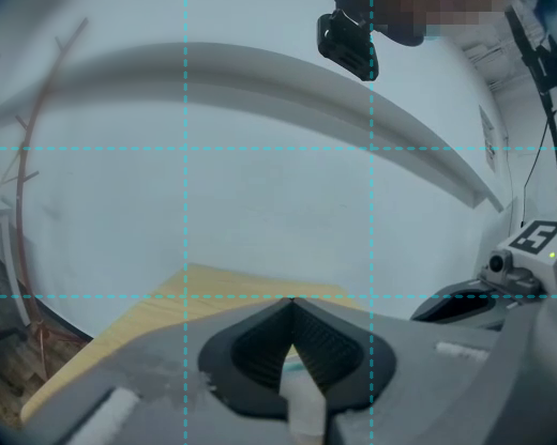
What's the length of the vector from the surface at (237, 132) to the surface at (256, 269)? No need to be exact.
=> 50 cm
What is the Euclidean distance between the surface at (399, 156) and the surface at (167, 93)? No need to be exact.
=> 103 cm
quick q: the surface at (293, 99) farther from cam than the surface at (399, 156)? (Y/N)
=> N
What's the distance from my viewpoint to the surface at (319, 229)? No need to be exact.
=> 60 cm
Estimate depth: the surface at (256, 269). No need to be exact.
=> 59 cm
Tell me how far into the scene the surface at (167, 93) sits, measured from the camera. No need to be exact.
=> 44 cm
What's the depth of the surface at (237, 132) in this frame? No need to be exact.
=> 51 cm
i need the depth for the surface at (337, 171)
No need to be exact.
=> 58 cm
